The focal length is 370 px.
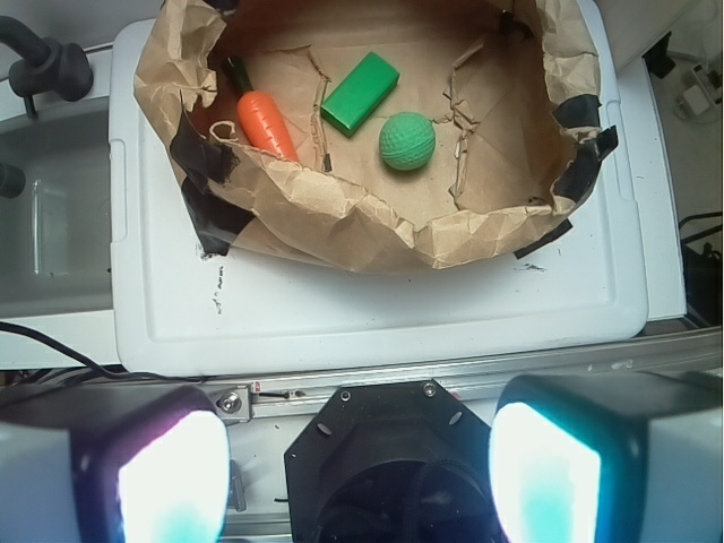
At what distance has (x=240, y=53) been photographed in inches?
11.22

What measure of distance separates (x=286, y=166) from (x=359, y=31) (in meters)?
0.19

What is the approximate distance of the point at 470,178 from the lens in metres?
0.28

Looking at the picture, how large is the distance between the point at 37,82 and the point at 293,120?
0.727 ft

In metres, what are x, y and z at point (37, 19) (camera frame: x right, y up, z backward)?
(-0.260, 0.219, -0.276)

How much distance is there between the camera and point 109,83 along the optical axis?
31.0cm

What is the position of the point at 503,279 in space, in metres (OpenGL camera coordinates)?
(0.121, -0.002, -0.281)

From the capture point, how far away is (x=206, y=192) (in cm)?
20.1

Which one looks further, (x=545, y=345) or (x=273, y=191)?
(x=545, y=345)

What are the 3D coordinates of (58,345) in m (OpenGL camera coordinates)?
(-0.239, -0.057, -0.296)

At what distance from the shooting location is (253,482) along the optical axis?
282 mm

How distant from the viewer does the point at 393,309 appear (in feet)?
0.92

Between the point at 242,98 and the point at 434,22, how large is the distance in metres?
0.16

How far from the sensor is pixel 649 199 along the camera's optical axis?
0.920ft

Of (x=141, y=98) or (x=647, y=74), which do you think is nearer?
(x=141, y=98)

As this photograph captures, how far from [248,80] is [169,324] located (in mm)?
198

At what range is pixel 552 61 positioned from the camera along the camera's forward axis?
0.19 meters

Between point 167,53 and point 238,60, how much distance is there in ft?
0.32

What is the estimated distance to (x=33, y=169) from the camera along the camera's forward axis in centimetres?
31.5

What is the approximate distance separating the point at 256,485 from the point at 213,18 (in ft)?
1.05
